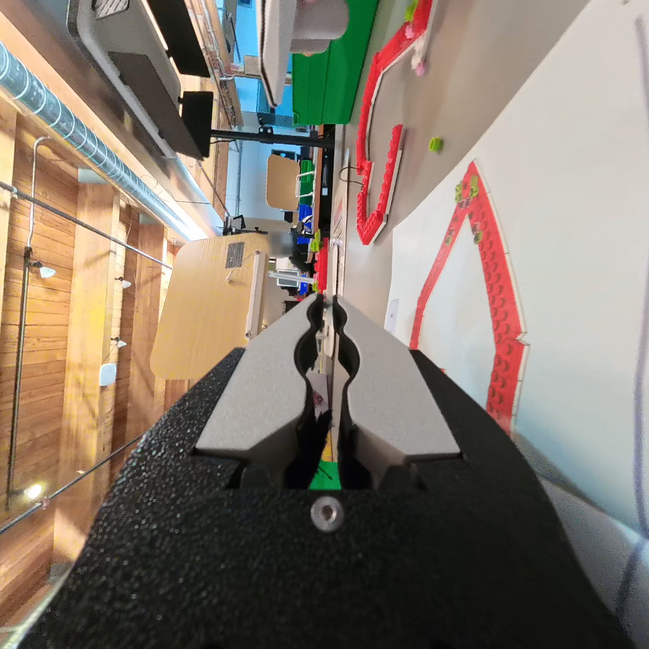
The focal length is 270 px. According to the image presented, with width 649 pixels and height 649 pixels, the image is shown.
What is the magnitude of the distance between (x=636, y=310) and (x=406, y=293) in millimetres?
133

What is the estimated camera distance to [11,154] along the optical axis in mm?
2056

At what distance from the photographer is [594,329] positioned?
69 millimetres

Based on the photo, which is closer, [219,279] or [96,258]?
[219,279]

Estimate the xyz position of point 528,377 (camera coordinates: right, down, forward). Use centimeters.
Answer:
(6.5, 1.7, 8.7)

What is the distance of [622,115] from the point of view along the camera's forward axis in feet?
0.217

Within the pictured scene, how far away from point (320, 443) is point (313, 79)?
19.93 inches

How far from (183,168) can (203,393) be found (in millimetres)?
4670

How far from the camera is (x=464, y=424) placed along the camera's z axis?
70 mm

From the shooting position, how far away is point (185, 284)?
624 mm

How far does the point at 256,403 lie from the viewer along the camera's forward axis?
0.248 ft

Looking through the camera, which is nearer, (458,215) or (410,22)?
(458,215)

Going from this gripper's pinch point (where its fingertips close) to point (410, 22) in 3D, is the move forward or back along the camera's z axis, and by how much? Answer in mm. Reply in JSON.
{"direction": "forward", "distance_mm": 36}

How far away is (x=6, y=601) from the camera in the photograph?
8.405 ft

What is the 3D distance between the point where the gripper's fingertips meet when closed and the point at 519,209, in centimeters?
9.2

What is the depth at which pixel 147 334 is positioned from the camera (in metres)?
4.354

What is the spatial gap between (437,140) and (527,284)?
0.366 feet

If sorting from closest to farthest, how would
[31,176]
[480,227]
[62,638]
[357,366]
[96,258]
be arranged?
[62,638]
[357,366]
[480,227]
[31,176]
[96,258]

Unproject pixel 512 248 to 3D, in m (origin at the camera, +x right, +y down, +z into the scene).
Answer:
(0.068, -0.027, 0.098)

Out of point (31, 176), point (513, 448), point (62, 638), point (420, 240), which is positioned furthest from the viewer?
point (31, 176)

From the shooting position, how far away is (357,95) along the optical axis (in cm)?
43.0

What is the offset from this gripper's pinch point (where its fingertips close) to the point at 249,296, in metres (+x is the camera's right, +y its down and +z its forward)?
(-0.159, -0.043, 0.425)

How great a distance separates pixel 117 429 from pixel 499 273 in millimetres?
5344

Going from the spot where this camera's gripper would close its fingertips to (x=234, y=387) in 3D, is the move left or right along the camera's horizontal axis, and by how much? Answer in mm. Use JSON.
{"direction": "left", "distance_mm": 27}

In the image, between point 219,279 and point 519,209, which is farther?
point 219,279

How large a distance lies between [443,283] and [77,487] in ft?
14.812

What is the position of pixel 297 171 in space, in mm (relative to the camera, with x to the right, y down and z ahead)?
(-195, -1099, 1952)
